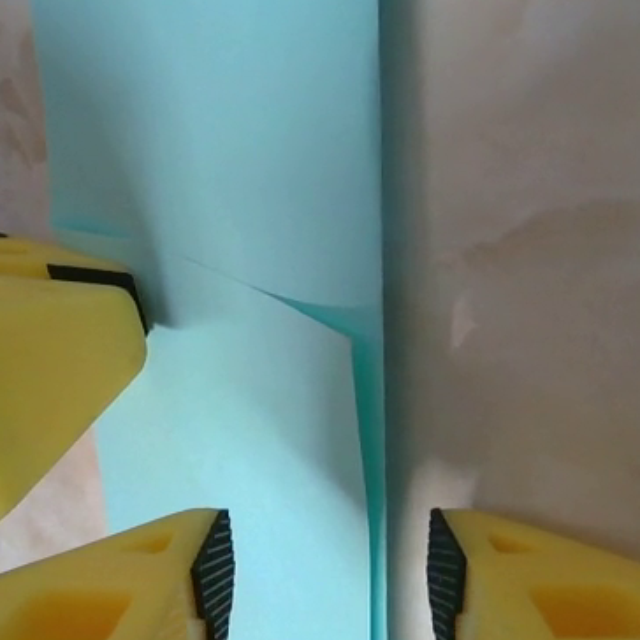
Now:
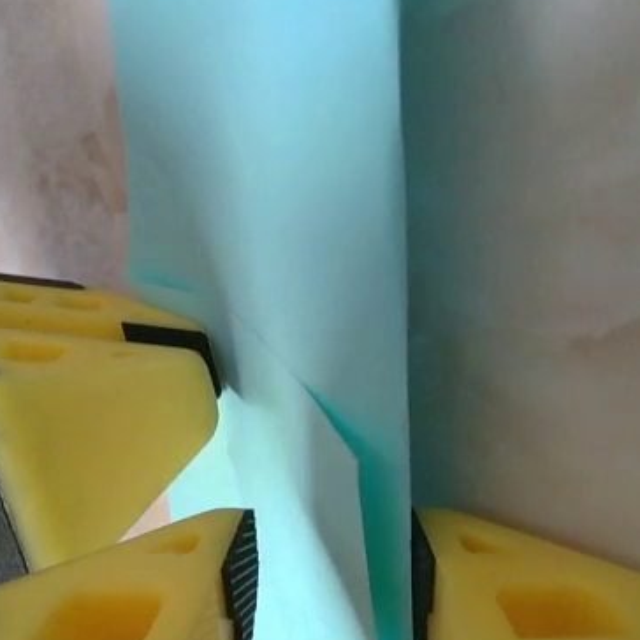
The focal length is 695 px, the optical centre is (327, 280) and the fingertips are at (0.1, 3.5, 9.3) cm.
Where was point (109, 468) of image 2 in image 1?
[39, 397]
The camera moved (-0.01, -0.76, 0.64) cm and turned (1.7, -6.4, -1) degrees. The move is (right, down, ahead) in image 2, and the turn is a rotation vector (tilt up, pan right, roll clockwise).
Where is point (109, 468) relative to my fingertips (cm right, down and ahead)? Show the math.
In image 1: (39, 397)
Lens distortion: small
Corrected for the turn = (39, 397) rotated by (-1.7, 6.4, 1) degrees = (123, 409)
Shift in y = 409 - 468 = -59 px
Pixels from centre = 409 - 280 = 129 px
Depth = (focal length * move down - pixels from centre * move ahead) / shift = (695 * (-0.76) - 129 * 0.64) / (-59) = (-528.2 - 82.56) / (-59) = -610.76 / (-59) = 10.4 cm
Right of the camera = (x - centre x) * depth / focal length = (109 - 327) * 10.4 / 695 = -3.3 cm
Down from the camera = (y - centre y) * depth / focal length = (468 - 280) * 10.4 / 695 = 2.8 cm
From the fingertips = (right, down, depth) - fingertips = (-3.3, 2.8, 10.4) - (0.1, 3.5, 9.3) = (-3.4, -0.7, 1.1) cm
Would closing now pinch that exact spot? maybe
